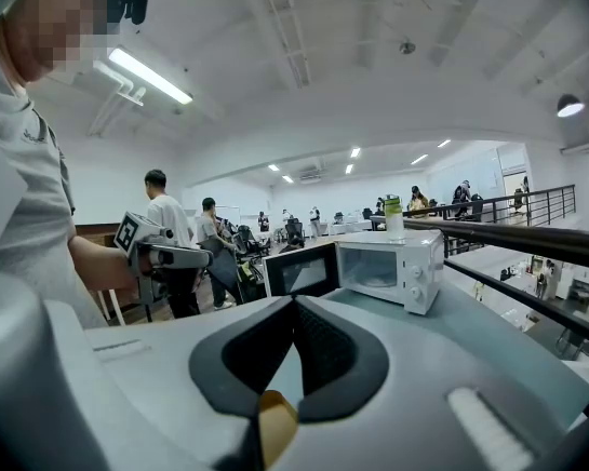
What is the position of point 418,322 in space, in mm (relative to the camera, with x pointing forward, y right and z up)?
(445, 414, -304)

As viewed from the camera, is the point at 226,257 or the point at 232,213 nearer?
the point at 226,257

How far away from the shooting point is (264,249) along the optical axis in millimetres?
5056

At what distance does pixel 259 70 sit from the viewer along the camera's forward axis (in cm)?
172.0

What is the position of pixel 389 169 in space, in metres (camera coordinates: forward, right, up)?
(4.763, 3.222, 2.195)

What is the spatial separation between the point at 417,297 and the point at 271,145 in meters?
2.767

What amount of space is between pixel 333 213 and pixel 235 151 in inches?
142.98

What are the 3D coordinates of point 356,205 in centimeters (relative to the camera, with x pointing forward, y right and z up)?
(517.4, 205.4, 97.0)

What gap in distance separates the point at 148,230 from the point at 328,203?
5283mm

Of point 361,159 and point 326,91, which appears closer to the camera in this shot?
point 326,91

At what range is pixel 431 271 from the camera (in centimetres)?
44.7

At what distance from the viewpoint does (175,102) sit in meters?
1.617

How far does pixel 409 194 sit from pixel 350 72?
4509 millimetres

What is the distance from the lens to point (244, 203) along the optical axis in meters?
5.042

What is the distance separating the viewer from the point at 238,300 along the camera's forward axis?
1300 mm

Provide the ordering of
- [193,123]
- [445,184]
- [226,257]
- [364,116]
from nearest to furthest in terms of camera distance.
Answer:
[226,257], [364,116], [193,123], [445,184]

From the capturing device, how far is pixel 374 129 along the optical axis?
2106 millimetres

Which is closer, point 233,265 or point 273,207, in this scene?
point 233,265

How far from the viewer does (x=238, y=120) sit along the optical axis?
2.490m

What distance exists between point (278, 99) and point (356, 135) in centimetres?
148.3

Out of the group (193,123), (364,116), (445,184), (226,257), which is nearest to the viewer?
(226,257)

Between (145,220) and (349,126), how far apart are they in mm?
2805

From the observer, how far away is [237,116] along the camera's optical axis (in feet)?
8.114
